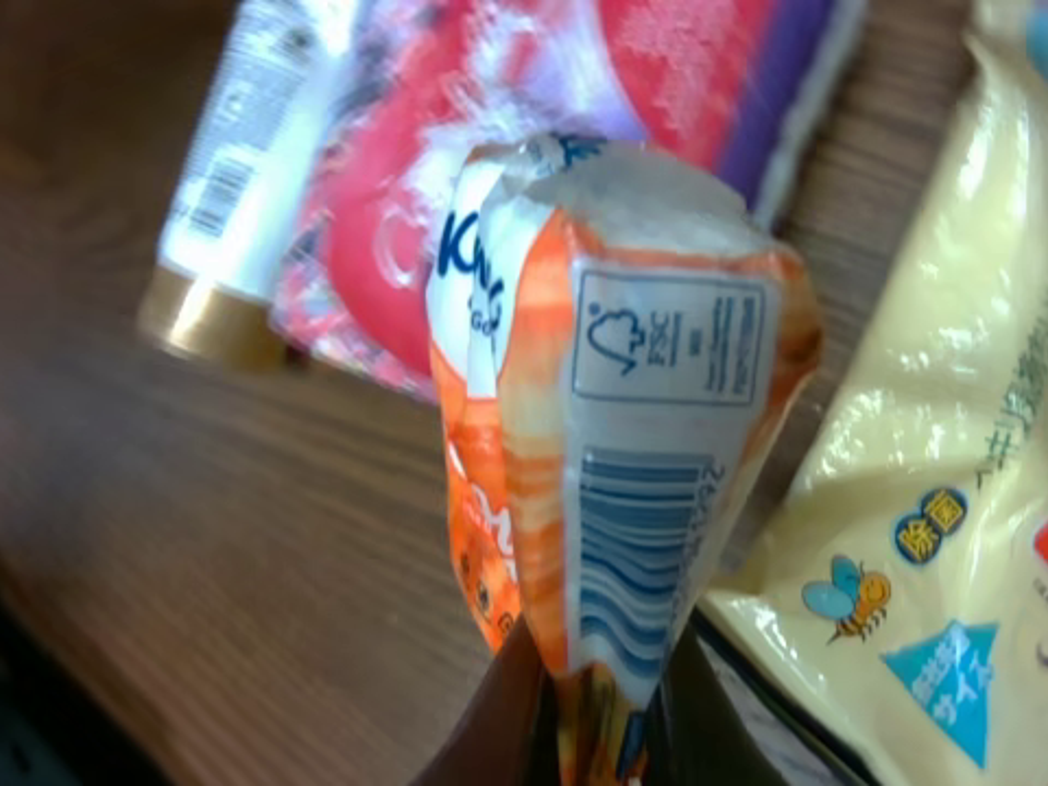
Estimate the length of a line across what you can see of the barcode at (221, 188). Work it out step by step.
True size ≈ 2.6 cm
Edge pixels: (201, 231), (236, 160)
Size in pixels = √((236 − 201)² + (231 − 160)²) = 79 px
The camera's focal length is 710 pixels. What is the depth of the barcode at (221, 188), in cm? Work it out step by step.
Depth = focal length × true size ÷ size in pixels = 710 × 2.6 ÷ 79 = 23.4 cm
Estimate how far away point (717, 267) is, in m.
0.061
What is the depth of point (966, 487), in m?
0.163
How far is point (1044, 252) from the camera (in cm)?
15.1
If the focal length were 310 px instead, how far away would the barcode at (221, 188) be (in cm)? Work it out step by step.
Depth = focal length × true size ÷ size in pixels = 310 × 2.6 ÷ 79 = 10.2 cm
